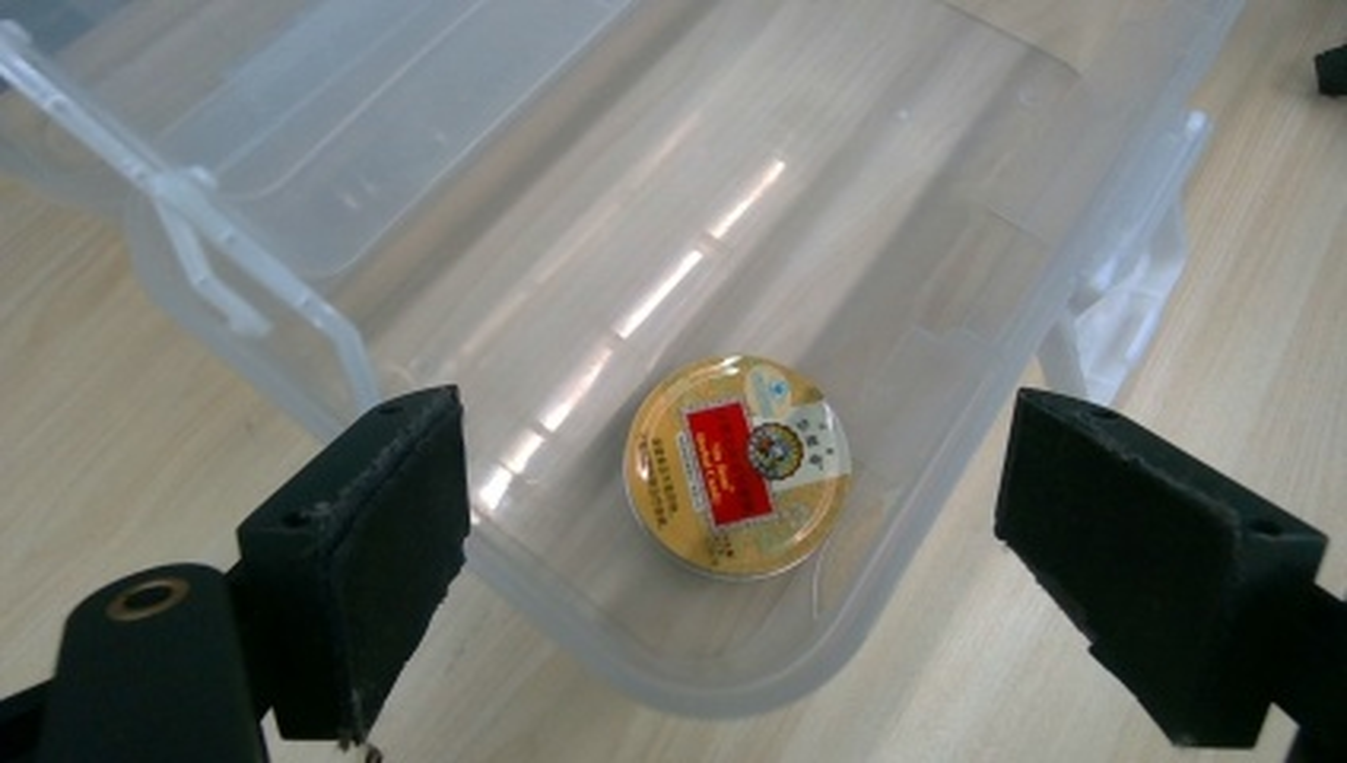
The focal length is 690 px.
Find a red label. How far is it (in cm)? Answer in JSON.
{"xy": [738, 468], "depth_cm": 21.2}
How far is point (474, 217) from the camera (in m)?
0.275
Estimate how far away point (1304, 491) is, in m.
0.239
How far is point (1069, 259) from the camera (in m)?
0.163
